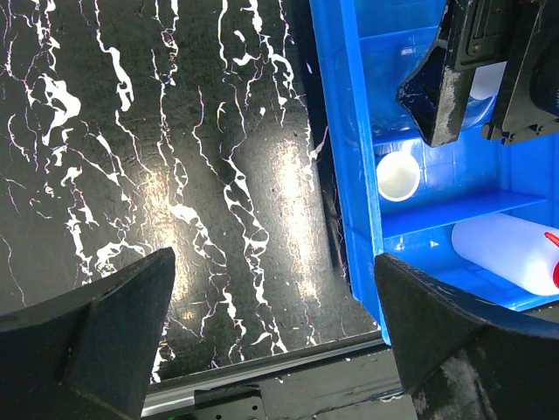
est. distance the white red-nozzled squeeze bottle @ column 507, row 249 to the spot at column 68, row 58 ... 41.5 centimetres
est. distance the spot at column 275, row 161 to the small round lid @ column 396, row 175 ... 11.4 centimetres
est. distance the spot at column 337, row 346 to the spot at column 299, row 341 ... 4.6 centimetres
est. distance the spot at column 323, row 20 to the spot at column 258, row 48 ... 6.5 centimetres
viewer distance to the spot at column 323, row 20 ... 27.4 centimetres
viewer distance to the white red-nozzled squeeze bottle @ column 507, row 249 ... 30.1 centimetres
